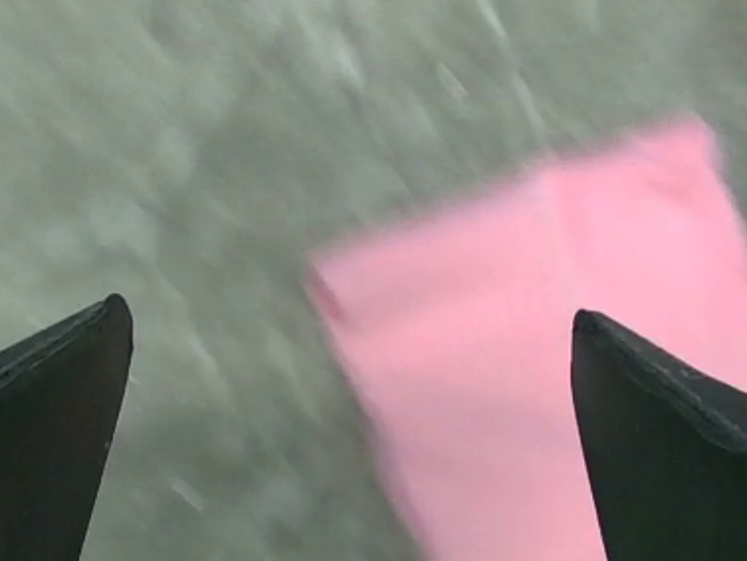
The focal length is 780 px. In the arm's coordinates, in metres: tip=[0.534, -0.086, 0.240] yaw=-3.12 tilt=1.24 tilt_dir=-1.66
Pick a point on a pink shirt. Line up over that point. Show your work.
Pink shirt: pixel (512, 365)
Going straight down, the gripper lands at: (215, 427)
Offset right in the picture ~ 0.149 m
Offset up in the picture ~ 0.038 m
Picture right, in the arm's axes = (cos(yaw), sin(yaw)) = (cos(-3.12), sin(-3.12)) = (-1.000, -0.022)
Picture up, in the arm's axes = (-sin(yaw), cos(yaw)) = (0.022, -1.000)
Move = offset right * picture right + offset up * picture up = 0.149 * (-1.000, -0.022) + 0.038 * (0.022, -1.000) = (-0.148, -0.041) m
New position = tip + move = (0.534, -0.086) + (-0.148, -0.041) = (0.386, -0.127) m
Distance to move = sqrt((-0.148)**2 + (-0.041)**2) = 0.154 m
Lined up to begin with (within 0.02 m)? 0.154 >= 0.02, so no
